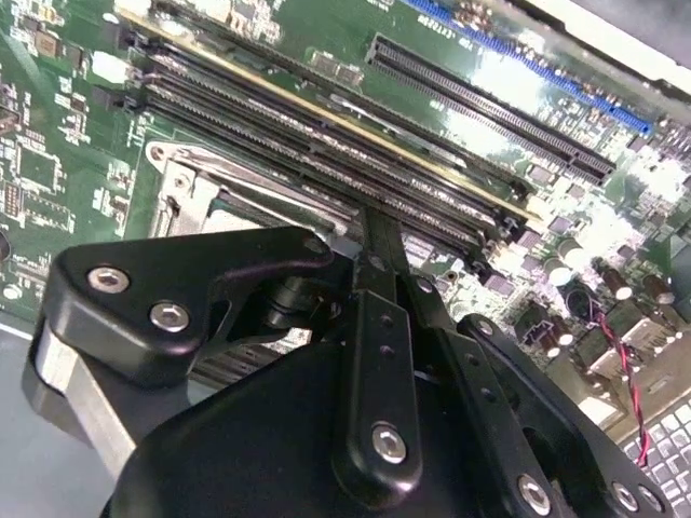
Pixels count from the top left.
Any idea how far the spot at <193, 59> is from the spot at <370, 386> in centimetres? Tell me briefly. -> 12.6 centimetres or so.
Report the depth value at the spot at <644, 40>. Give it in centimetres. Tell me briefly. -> Close to 7.1 centimetres.
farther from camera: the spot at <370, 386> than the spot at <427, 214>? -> no
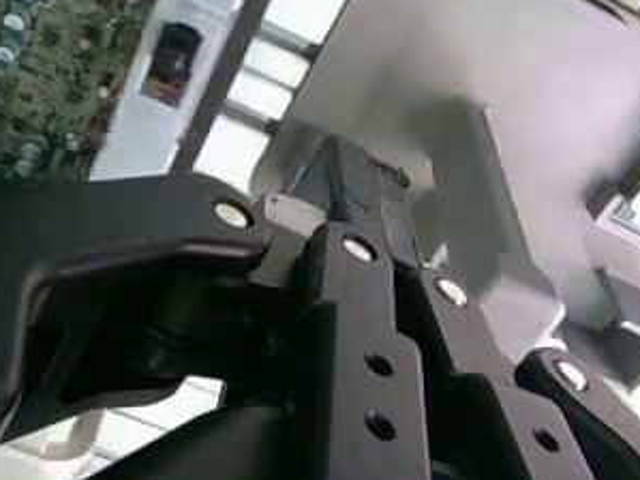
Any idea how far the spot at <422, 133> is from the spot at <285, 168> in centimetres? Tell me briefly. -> 6.4 centimetres or so.
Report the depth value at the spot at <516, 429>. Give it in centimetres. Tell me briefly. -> Close to 9.6 centimetres.
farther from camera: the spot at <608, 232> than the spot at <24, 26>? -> yes
